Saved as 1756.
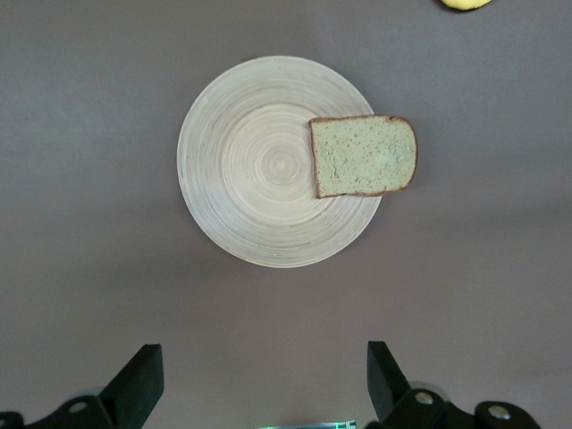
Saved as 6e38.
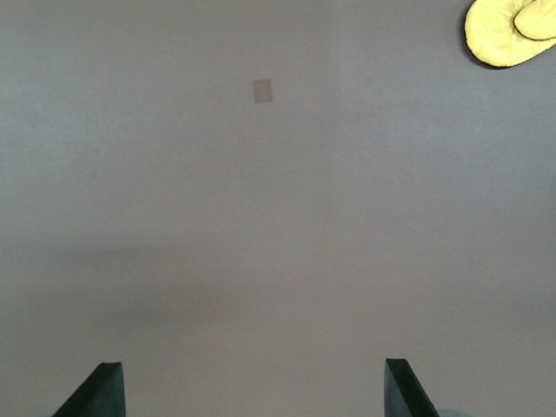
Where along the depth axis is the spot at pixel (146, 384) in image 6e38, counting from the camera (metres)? 0.609
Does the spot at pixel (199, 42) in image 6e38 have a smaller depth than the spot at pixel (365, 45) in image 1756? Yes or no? no
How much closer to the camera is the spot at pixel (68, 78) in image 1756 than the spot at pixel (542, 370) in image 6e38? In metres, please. 0.089
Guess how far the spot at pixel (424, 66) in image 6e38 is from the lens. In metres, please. 0.563
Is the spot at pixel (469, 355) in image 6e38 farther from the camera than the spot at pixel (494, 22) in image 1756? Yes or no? yes
